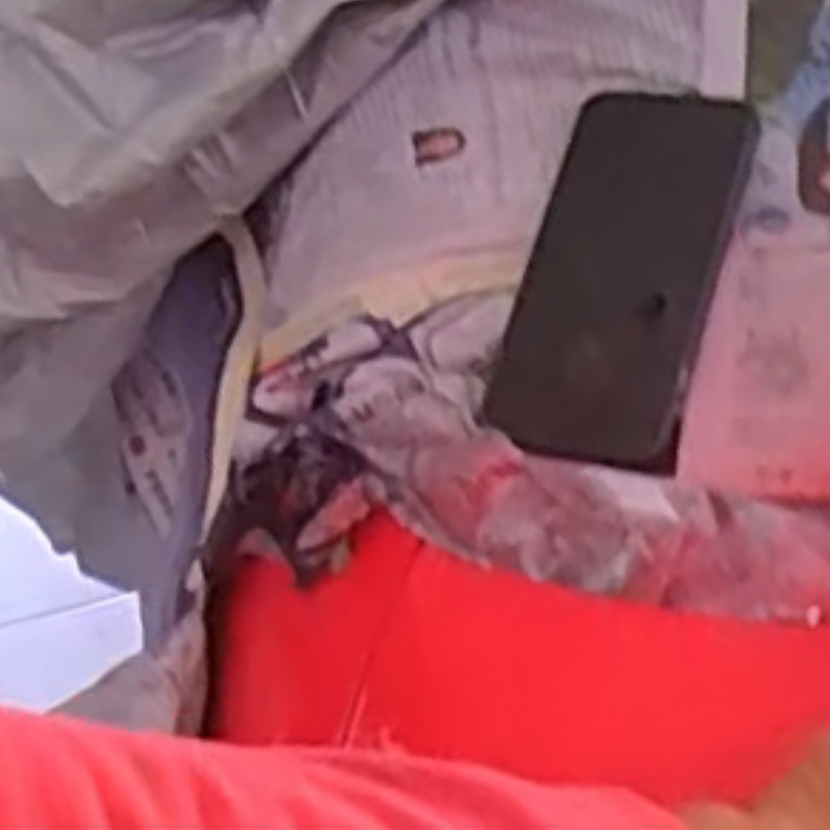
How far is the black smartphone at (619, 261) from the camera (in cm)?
68.1
